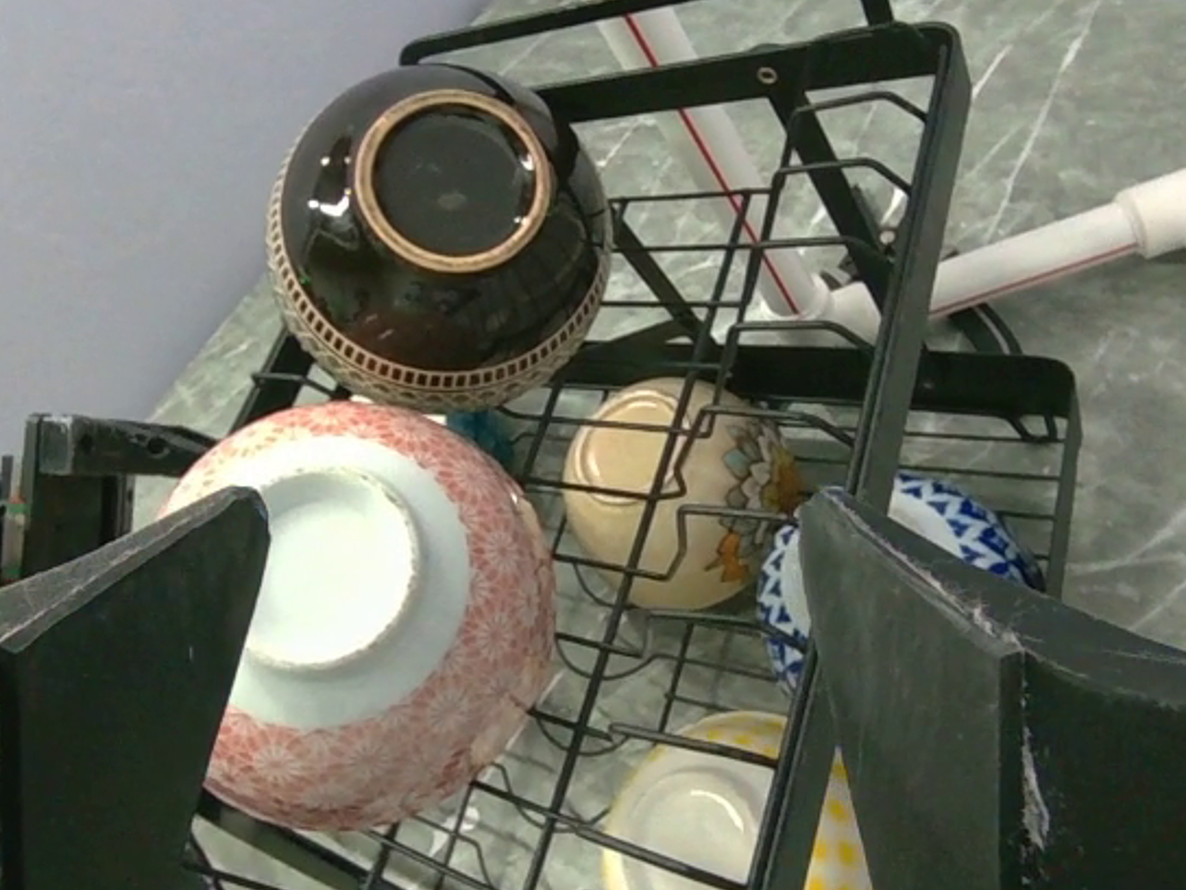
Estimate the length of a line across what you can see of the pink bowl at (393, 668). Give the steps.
True size ≈ 10.5 cm
Edges: (334, 401), (403, 816)
Size in pixels = √((403 - 334)² + (816 - 401)²) = 421 px
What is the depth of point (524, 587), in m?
0.239
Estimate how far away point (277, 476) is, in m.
0.221
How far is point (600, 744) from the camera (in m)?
0.460
